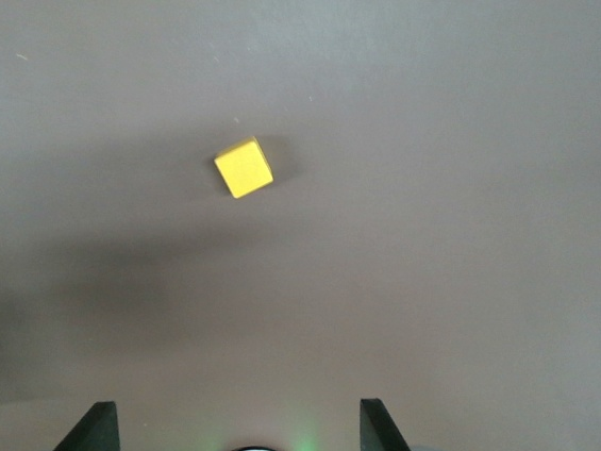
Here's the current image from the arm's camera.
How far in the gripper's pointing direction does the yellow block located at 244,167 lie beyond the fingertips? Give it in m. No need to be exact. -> Around 0.32 metres forward.
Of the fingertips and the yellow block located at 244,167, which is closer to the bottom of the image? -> The fingertips are closer to the bottom edge than the yellow block located at 244,167.
